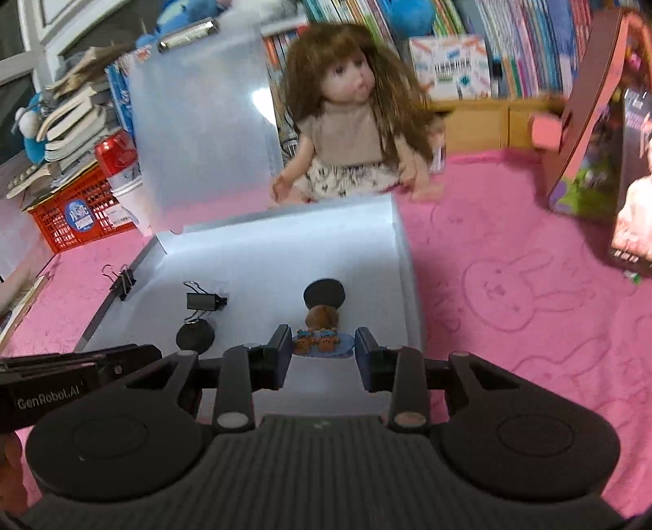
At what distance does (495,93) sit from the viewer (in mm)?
350

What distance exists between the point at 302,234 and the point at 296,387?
0.175m

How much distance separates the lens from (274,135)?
14.90 inches

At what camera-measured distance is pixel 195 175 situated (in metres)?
0.399

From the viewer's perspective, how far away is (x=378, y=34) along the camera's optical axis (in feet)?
1.195

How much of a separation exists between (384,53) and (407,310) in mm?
290

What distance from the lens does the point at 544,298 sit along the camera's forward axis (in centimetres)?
19.4

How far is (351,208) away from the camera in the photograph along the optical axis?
30.8 cm

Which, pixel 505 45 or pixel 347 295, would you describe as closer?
pixel 347 295

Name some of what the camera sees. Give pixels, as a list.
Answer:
- small blue bear ornament (322, 344)

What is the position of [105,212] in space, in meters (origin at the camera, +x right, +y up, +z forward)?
(-0.426, 0.093, 0.481)

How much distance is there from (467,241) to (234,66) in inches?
14.87

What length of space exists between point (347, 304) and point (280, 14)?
424mm

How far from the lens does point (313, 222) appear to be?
0.321 m

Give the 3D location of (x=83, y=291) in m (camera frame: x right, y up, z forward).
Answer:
(-0.371, -0.049, 0.362)

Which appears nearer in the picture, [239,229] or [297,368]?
[297,368]

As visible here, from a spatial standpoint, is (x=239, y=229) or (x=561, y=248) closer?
(x=561, y=248)

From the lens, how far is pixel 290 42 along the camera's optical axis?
0.358 meters
